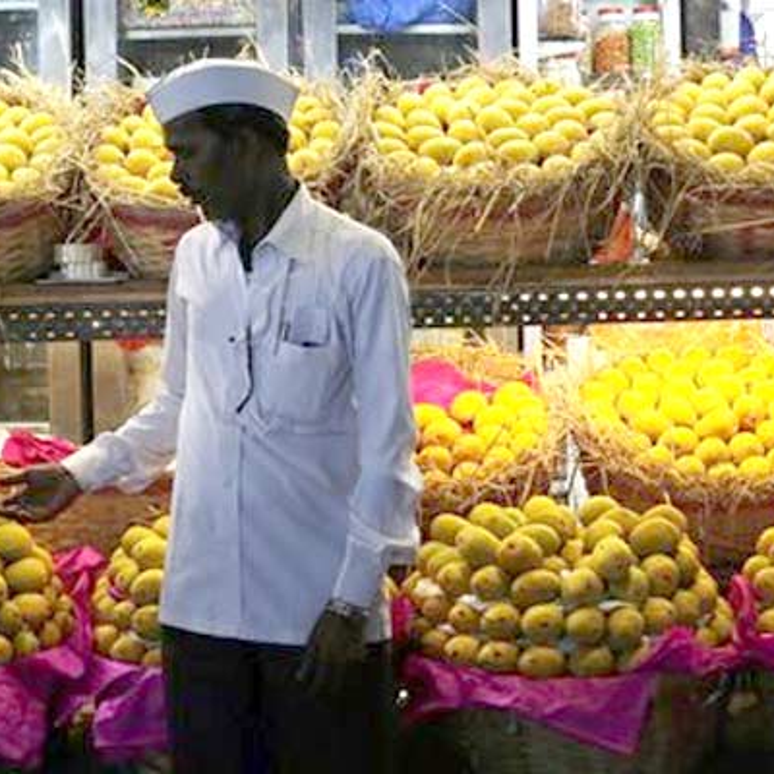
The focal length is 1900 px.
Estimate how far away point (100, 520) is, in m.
3.94
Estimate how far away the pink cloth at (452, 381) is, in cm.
403.5
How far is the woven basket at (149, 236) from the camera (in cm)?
354.5
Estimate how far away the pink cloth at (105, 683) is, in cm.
327.3
